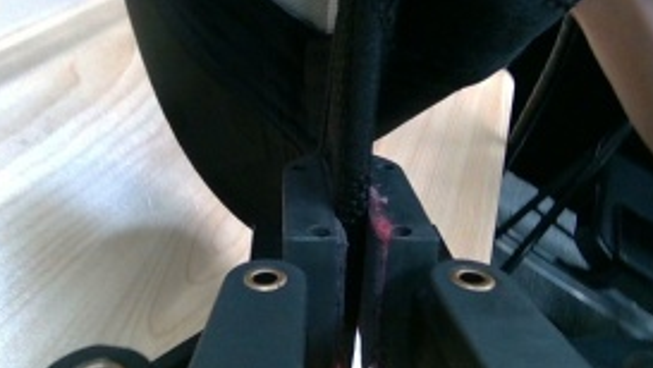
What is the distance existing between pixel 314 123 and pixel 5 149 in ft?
0.598

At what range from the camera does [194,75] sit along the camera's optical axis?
0.137 metres

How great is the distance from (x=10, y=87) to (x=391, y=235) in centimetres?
25.1

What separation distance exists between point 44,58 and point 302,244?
0.859 ft

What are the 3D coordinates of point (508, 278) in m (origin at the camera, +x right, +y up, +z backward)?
(0.025, -0.013, -0.075)

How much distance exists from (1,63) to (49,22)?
49 mm

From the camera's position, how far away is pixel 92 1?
1.072ft

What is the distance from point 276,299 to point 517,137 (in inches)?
14.79

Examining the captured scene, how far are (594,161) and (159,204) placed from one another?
820 millimetres

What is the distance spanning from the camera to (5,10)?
263 millimetres

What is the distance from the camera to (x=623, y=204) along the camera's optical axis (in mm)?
885

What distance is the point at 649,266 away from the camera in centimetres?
80.5

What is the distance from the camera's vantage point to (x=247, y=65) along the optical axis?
12.0cm

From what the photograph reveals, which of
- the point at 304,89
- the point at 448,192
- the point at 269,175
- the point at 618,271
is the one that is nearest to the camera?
the point at 304,89

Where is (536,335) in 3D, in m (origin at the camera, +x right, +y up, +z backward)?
(0.025, -0.018, -0.064)

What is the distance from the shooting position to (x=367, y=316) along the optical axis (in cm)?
8.9

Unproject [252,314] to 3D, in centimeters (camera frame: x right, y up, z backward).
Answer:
(-0.9, -1.6, -6.5)

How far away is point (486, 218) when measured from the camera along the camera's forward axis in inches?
13.62

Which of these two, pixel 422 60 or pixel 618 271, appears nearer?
pixel 422 60

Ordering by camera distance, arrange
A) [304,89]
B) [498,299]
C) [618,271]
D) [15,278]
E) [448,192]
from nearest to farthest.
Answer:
[498,299], [304,89], [15,278], [448,192], [618,271]

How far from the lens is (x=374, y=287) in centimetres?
8.4
